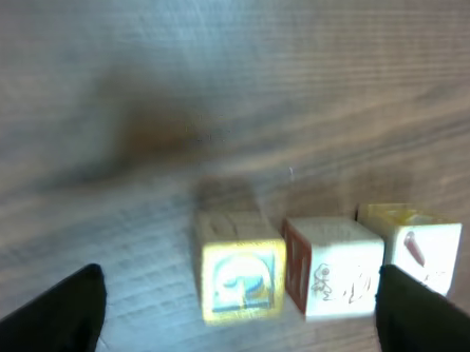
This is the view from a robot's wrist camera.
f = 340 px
Estimate how far from the lens the small wooden block near (243, 252) is. Give it in cm. No need to be exact. Digits only. Answer: 12
